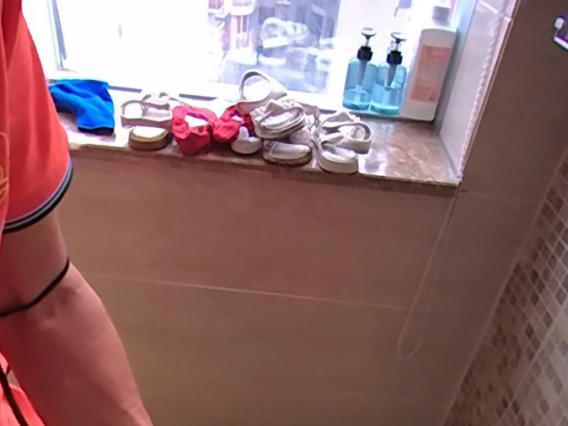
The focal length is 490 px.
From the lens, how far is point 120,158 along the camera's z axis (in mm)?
788

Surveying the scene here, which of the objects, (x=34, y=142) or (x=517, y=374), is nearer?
(x=34, y=142)

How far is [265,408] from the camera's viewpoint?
44.42 inches

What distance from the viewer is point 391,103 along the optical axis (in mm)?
923

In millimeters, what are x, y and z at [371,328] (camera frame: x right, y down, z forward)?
(186, 247, 1039)

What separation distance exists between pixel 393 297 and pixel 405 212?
9.17 inches

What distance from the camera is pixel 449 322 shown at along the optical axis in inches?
38.72

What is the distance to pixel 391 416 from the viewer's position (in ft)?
3.72

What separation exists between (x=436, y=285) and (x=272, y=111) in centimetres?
46.6

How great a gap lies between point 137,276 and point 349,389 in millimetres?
534

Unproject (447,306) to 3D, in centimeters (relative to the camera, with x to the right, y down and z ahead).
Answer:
(32.3, 18.3, 96.1)

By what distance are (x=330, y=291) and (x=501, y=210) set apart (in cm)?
36.5

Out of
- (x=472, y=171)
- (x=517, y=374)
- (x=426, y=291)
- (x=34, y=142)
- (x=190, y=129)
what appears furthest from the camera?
(x=472, y=171)

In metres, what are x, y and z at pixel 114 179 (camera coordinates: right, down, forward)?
(-0.287, -0.056, 0.826)

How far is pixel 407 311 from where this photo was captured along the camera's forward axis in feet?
3.26

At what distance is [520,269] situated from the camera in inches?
33.81

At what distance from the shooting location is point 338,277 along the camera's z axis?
97.7 cm

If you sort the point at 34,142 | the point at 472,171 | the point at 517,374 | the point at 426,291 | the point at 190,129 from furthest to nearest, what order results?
the point at 472,171 → the point at 426,291 → the point at 517,374 → the point at 190,129 → the point at 34,142

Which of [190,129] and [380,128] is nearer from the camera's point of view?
[190,129]

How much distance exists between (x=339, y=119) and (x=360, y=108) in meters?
0.13

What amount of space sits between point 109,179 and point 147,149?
99mm

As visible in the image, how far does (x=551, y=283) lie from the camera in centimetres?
78.8

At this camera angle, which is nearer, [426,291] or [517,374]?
[517,374]
